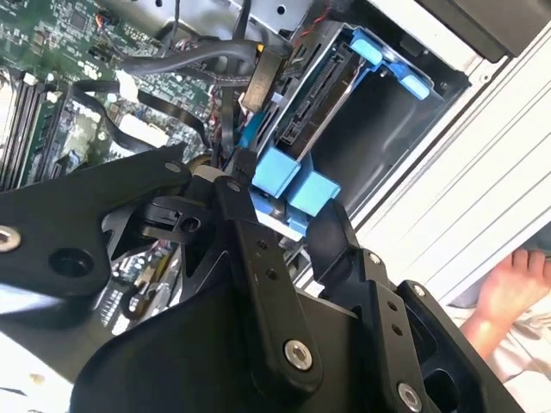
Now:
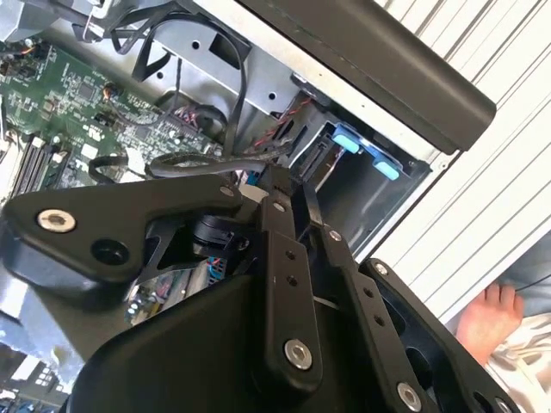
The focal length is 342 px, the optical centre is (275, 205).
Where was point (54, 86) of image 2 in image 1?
[44, 15]
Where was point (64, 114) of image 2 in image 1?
[56, 48]
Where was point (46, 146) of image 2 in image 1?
[40, 85]
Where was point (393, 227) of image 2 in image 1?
[420, 158]
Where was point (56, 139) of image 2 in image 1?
[50, 77]
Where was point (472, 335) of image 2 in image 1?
[494, 303]
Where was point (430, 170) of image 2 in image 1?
[469, 84]
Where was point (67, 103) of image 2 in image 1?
[59, 35]
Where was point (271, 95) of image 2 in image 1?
[280, 9]
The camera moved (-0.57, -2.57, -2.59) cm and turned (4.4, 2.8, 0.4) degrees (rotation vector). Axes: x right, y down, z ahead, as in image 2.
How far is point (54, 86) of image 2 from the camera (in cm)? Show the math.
In image 1: (44, 15)
Lens distortion: small
With the camera's turn undone = (44, 15) rotated by (-4.4, -2.8, -0.4) degrees = (27, 44)
Shift in y = 44 − 86 = -42 px
Pixels from centre = 44 − 205 = -161 px
Depth = (focal length × move down − pixels from centre × move ahead) / shift = (342 × (-2.57) − (-161) × (-2.59)) / (-42) = (-878.94 − 416.99) / (-42) = -1295.93 / (-42) = 30.9 cm
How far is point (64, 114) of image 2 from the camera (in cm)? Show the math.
In image 1: (56, 48)
Lens distortion: small
With the camera's turn undone = (56, 48) rotated by (-4.4, -2.8, -0.4) degrees = (38, 76)
Shift in y = 76 − 114 = -38 px
Pixels from centre = 76 − 205 = -129 px
Depth = (focal length × move down − pixels from centre × move ahead) / shift = (342 × (-2.57) − (-129) × (-2.59)) / (-38) = (-878.94 − 334.11) / (-38) = -1213.05 / (-38) = 31.9 cm
